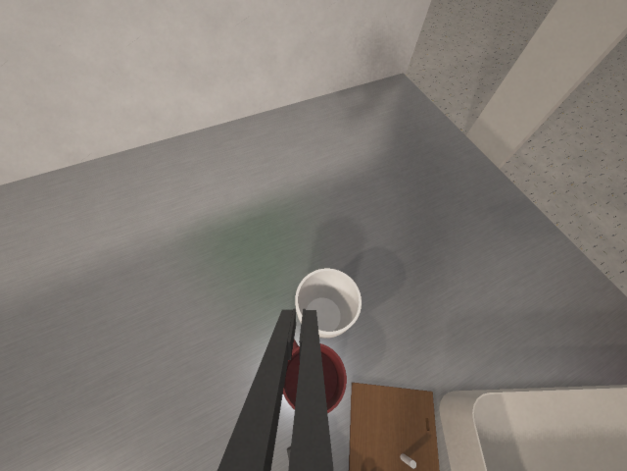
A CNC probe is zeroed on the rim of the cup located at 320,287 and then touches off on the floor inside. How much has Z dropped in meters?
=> 0.097 m.
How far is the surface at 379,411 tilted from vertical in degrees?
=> 90 degrees.
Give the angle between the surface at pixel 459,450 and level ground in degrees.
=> 90 degrees.
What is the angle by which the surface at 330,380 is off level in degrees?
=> 0 degrees.
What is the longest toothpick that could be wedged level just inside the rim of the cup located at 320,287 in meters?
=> 0.080 m.
